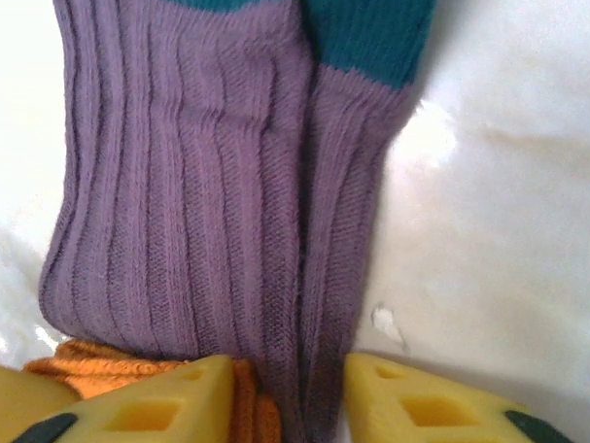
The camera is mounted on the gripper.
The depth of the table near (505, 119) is 6.9 cm.
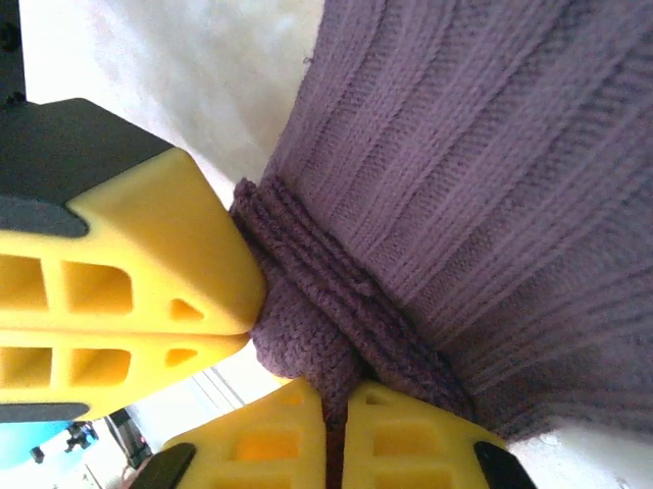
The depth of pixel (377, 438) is 6.7 cm.
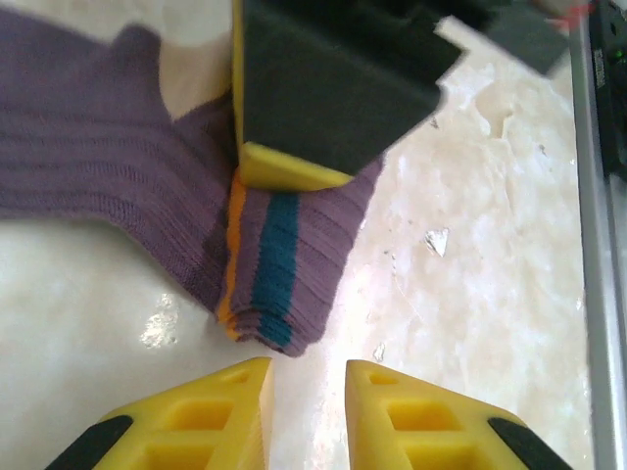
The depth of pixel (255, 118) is 10.0 cm.
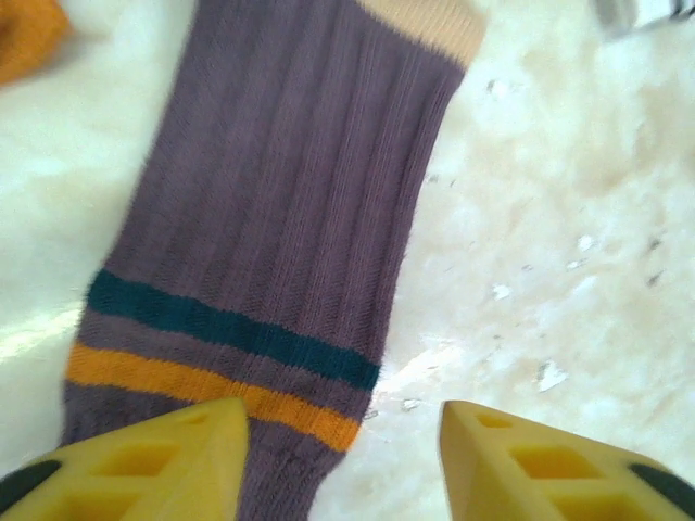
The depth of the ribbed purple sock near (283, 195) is 13.5 cm.
